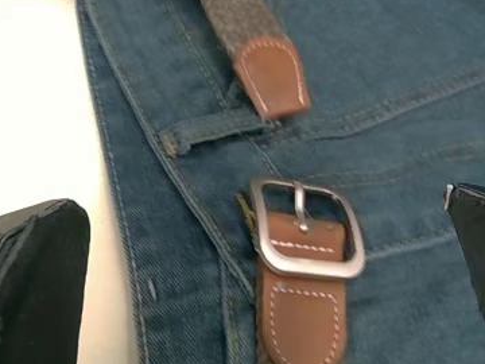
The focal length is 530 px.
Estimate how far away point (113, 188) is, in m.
0.224
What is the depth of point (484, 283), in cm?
8.9
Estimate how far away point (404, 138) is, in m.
0.245
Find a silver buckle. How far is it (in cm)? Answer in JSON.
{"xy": [298, 266], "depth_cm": 17.9}
